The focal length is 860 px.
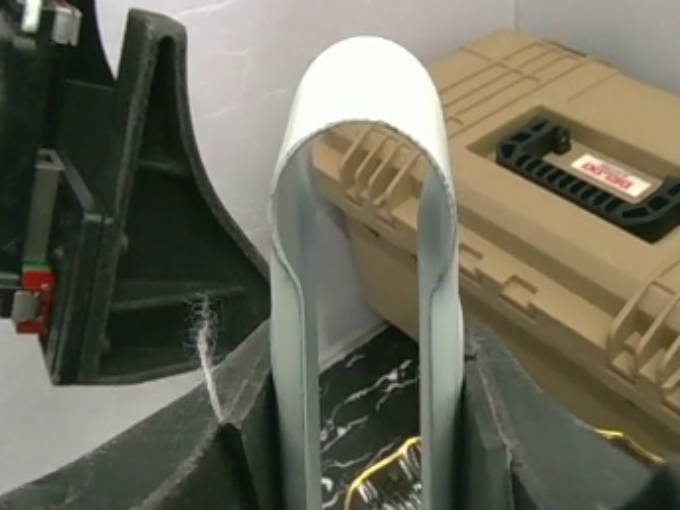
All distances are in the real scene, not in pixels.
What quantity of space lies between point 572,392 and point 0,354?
405 millimetres

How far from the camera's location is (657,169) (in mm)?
568

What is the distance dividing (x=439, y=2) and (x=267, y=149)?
0.664 feet

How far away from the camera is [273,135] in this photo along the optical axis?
69.5cm

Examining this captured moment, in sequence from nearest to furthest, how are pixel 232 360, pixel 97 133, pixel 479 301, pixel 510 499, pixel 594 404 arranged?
pixel 510 499, pixel 232 360, pixel 97 133, pixel 594 404, pixel 479 301

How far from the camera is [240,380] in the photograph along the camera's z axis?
0.378 feet

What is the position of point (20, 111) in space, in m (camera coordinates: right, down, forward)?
(-0.085, -0.038, 0.237)

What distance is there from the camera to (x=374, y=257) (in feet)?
2.380

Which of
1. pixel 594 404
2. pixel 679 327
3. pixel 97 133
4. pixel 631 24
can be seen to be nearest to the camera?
pixel 97 133

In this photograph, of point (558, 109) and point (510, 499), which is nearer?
point (510, 499)

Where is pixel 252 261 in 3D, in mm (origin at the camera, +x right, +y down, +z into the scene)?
(-26, 2, 265)

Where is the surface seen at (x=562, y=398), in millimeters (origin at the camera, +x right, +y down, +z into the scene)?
(157, 101, 593)

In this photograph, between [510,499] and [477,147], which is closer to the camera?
[510,499]

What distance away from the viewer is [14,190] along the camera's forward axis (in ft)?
0.799

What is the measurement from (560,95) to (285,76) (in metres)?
0.215

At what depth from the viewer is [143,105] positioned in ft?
0.716

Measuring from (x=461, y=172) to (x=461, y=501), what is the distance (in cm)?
48.0

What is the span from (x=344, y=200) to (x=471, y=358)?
55.2 centimetres

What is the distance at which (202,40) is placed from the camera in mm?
621

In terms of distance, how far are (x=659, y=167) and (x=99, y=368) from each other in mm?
437

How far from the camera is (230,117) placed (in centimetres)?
66.3

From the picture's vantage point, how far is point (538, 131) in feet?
2.009
